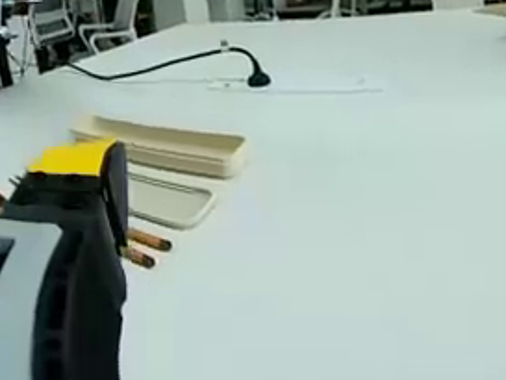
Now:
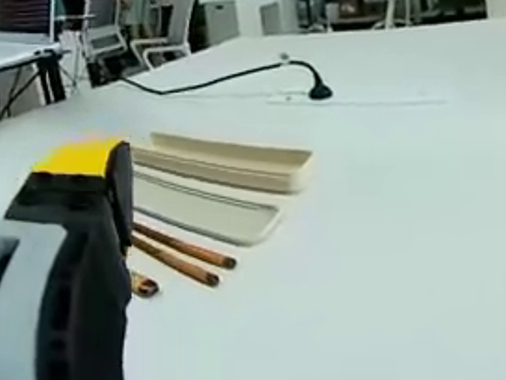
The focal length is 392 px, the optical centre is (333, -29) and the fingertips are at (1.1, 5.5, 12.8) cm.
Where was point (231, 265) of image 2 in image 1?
[167, 247]
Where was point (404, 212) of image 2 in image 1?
[338, 198]
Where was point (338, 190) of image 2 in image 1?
[272, 175]
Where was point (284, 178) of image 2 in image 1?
[218, 163]
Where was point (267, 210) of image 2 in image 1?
[202, 194]
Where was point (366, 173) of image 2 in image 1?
[301, 159]
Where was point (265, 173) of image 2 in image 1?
[201, 157]
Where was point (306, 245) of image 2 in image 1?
[245, 230]
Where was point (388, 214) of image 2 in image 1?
[321, 200]
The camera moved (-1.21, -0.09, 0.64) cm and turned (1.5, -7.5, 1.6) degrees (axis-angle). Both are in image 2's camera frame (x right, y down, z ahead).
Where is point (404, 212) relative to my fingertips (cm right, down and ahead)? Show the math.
Match in image 1: (338, 198)
Lens distortion: too large to triangulate
Estimated depth ≈ 27.7 cm
Right of the camera ≈ 6.0 cm
Down from the camera ≈ 20.0 cm
Offset = (right, down, depth) − fingertips = (6.0, 20.0, 27.7) − (1.1, 5.5, 12.8) = (4.9, 14.5, 14.9) cm
Would closing now pinch that exact spot? no
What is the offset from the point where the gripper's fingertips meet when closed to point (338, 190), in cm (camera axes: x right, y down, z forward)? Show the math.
Match in image 1: (272, 175)
Lens distortion: too large to triangulate
Estimated depth ≈ 32.8 cm
Right of the camera ≈ 0.5 cm
Down from the camera ≈ 20.6 cm
Offset = (right, down, depth) − fingertips = (0.5, 20.6, 32.8) − (1.1, 5.5, 12.8) = (-0.6, 15.1, 20.0) cm
Would closing now pinch that exact spot? no
